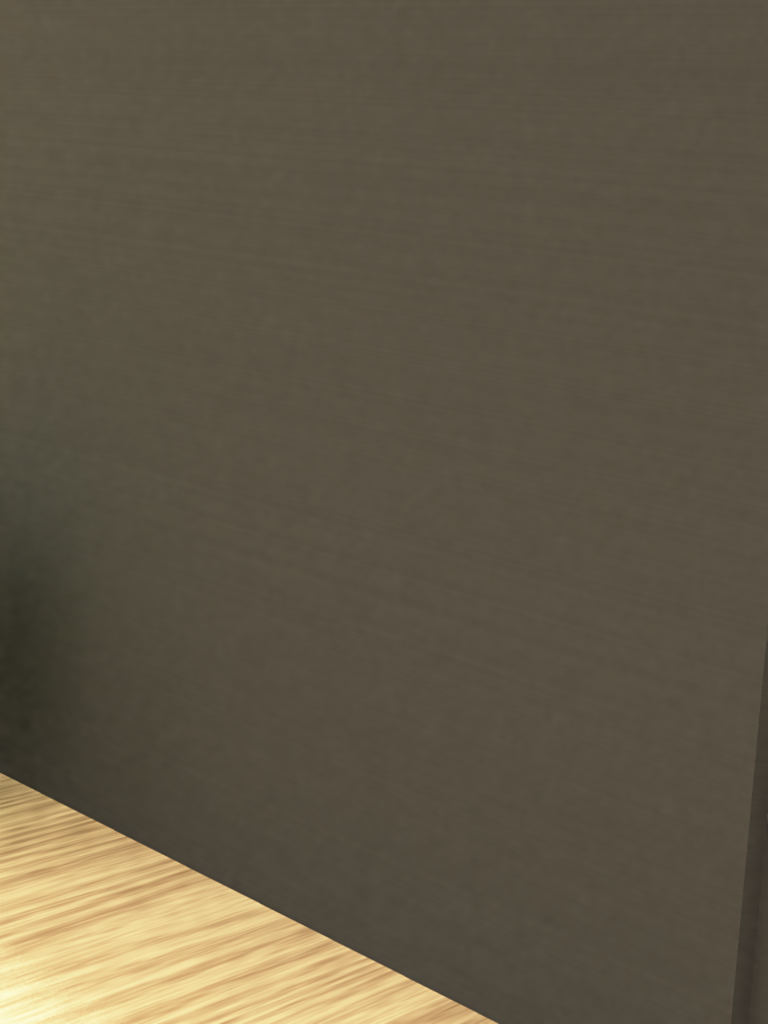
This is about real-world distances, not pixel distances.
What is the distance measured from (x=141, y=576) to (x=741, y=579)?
0.206 metres

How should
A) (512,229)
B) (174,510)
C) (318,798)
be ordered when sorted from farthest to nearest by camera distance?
1. (174,510)
2. (318,798)
3. (512,229)

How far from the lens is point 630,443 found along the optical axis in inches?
19.76

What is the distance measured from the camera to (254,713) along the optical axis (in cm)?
60.9

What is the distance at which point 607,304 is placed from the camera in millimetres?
508

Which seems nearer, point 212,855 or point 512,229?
point 512,229

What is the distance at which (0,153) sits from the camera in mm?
715

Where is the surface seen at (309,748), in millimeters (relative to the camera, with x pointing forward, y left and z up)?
(591, 14, -46)

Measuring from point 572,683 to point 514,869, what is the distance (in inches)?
1.47

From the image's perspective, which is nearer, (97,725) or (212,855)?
(212,855)

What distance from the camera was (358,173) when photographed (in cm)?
57.6

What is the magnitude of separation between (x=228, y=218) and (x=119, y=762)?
124 millimetres

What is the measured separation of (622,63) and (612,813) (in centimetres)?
12.4

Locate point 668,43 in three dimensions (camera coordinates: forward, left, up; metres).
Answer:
(0.494, -0.046, 0.076)

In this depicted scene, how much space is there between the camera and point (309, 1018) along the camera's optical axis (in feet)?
1.732

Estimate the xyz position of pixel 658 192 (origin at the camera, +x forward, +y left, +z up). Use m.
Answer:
(0.496, -0.045, 0.052)

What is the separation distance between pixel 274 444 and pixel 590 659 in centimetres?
11.4

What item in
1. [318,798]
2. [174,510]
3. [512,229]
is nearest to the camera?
[512,229]

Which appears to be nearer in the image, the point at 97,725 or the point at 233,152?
the point at 233,152

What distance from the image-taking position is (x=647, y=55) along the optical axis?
1.636 ft

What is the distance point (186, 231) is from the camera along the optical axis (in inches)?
25.01

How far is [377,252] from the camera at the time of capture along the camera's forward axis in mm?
570

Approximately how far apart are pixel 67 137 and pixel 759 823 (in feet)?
0.916
